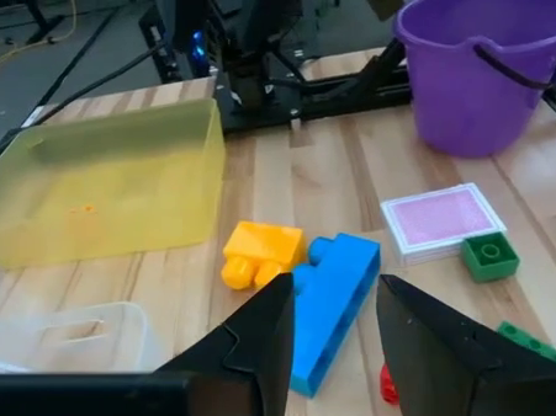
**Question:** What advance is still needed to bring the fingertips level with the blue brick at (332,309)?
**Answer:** Roughly 159 millimetres ahead of the tips.

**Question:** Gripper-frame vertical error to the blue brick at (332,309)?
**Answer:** Move the gripper 104 millimetres down.

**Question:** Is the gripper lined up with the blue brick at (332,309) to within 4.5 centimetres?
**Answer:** no

